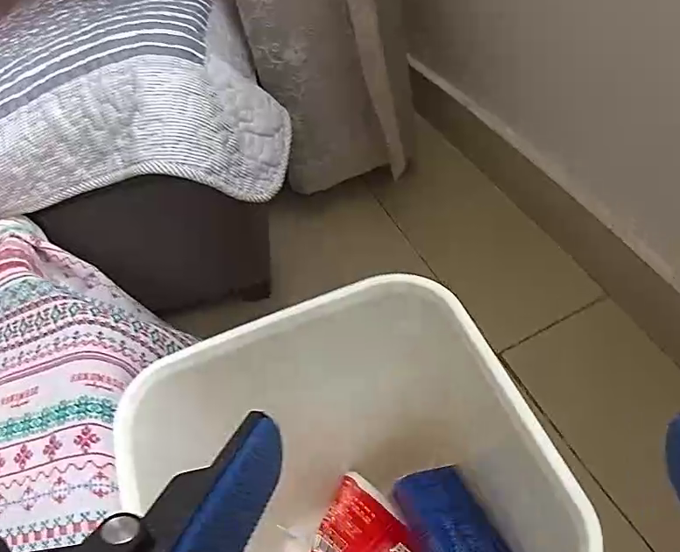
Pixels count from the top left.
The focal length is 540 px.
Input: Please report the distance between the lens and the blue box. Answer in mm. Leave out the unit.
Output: 374
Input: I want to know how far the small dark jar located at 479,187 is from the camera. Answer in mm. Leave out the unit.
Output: not in frame
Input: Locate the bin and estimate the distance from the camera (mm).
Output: 388,291, 335 mm
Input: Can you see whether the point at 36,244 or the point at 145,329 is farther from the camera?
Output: point at 36,244
